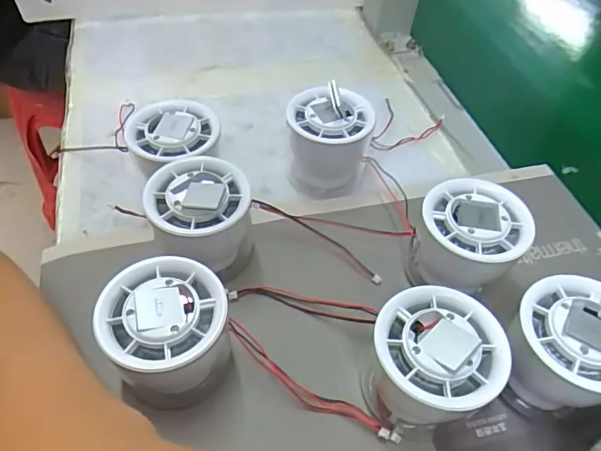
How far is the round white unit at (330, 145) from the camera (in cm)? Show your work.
Edges: (331, 80), (331, 195)
Actual span ≈ 7.8 cm
Span in pixels = 195 - 80 = 115 px
Focal length ≈ 460 px
Depth = focal length * actual span / span in pixels = 460 * 7.8 / 115 = 31.2 cm
